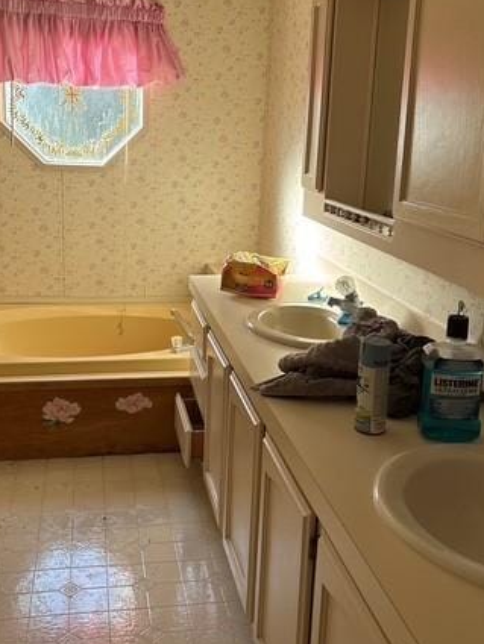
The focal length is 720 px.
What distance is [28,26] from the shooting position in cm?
339

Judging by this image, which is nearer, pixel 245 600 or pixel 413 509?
pixel 413 509

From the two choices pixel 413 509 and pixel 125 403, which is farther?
pixel 125 403

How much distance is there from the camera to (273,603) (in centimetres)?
160

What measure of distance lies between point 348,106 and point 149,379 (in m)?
1.45

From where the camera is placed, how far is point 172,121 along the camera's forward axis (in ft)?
12.3

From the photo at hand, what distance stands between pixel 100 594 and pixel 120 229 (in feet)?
6.93

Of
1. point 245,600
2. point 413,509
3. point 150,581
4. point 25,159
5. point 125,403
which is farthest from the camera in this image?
point 25,159

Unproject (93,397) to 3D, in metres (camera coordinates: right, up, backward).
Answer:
(-0.63, -0.32, -3.05)

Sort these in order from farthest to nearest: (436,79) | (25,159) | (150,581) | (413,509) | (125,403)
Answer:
1. (25,159)
2. (125,403)
3. (150,581)
4. (436,79)
5. (413,509)

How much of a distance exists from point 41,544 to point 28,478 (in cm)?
51

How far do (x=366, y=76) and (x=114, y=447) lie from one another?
1.84 m

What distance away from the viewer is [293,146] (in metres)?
3.34

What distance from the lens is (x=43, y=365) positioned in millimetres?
3013

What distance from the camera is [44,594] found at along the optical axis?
2.19 metres

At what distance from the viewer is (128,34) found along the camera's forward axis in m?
3.51

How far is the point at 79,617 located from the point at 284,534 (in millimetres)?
926

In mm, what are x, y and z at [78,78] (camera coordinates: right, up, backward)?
(-808, 1205, -3505)

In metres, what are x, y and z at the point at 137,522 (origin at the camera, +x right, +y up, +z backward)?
(-0.38, -0.72, -2.61)

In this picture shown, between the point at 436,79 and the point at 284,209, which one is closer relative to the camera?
the point at 436,79

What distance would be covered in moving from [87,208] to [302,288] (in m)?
1.58

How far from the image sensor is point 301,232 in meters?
3.23

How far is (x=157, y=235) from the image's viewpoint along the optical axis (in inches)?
153
